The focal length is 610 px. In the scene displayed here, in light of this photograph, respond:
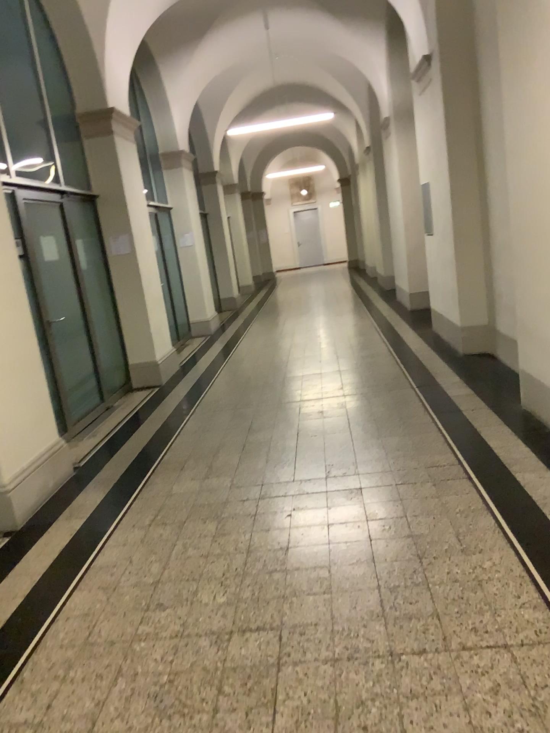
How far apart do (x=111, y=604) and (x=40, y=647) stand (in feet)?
1.11

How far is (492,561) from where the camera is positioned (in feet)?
8.57

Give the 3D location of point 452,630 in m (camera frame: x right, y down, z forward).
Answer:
(0.65, 0.99, 2.22)

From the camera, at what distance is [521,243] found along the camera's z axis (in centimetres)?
408

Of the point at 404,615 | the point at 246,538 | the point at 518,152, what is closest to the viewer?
the point at 404,615

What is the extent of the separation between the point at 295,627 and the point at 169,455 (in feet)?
7.75

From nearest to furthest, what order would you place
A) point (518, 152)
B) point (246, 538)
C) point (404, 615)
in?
1. point (404, 615)
2. point (246, 538)
3. point (518, 152)

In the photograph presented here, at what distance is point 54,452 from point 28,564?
1.14 meters

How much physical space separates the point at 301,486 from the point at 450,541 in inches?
41.6

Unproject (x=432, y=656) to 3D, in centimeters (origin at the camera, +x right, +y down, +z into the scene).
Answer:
(55, 103, 211)

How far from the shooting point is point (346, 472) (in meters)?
3.76

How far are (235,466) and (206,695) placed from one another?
209 cm

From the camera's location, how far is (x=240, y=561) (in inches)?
114

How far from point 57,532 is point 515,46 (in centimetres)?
402

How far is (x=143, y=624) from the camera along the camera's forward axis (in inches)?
98.9

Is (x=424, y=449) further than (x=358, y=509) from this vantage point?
Yes

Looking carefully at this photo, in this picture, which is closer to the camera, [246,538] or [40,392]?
[246,538]

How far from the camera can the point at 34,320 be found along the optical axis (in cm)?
422

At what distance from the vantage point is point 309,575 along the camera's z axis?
2.70 meters

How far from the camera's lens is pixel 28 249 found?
14.3 ft

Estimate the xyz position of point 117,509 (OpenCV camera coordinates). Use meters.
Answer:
(-0.95, 0.92, 3.70)

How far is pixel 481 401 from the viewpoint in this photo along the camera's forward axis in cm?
466
